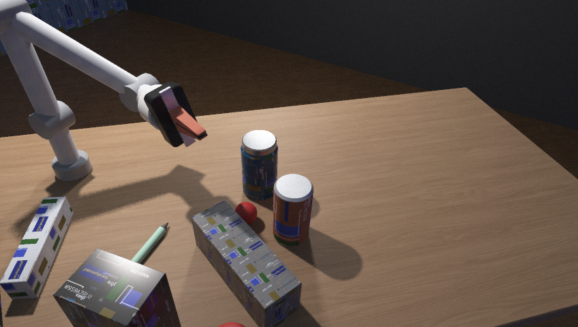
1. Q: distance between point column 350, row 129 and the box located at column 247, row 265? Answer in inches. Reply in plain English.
20.5 inches
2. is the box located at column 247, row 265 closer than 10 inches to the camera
Nope.
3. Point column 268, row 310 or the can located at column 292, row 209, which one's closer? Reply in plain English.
Point column 268, row 310 is closer.
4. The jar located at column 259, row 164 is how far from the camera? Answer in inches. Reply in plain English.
Approximately 27.7 inches.
